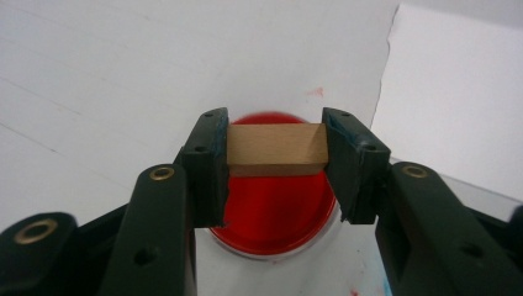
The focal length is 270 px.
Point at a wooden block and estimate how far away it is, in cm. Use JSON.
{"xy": [271, 149], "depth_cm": 9.1}
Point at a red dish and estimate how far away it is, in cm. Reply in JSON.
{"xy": [280, 206], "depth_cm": 13.5}
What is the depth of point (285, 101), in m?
0.169
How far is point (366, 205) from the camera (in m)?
0.078
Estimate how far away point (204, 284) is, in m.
0.141
